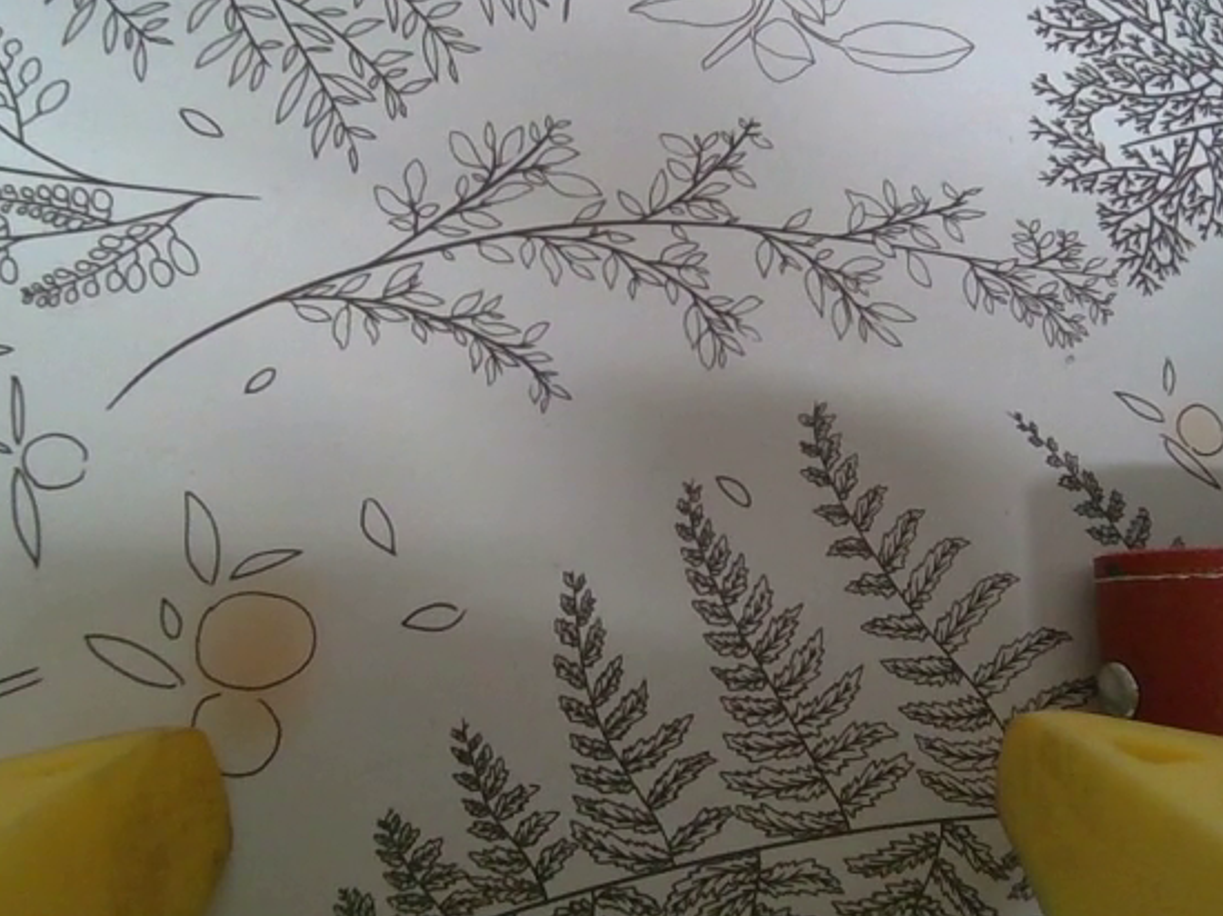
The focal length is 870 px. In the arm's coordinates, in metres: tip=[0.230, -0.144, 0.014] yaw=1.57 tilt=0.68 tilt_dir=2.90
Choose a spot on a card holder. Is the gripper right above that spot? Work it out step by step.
Card holder: at (1217, 641)
Going straight down, the gripper lands at: (624, 739)
Offset right in the image ≈ 0.062 m
Offset up in the image ≈ 0.011 m
Image right, in the arm's axes = (cos(yaw), sin(yaw)) = (cos(1.57), sin(1.57)) = (0.001, 1.000)
Image up, in the arm's axes = (-sin(yaw), cos(yaw)) = (-1.000, 0.001)
Move = offset right * image right + offset up * image up = 0.062 * (0.001, 1.000) + 0.011 * (-1.000, 0.001) = (-0.011, 0.062) m
Target = tip + move = (0.230, -0.144) + (-0.011, 0.062) = (0.219, -0.082) m
Length of the move = sqrt((-0.011)^2 + 0.062^2) = 0.063 m
Lined up (within 0.02 m)? 0.063 >= 0.02, so no
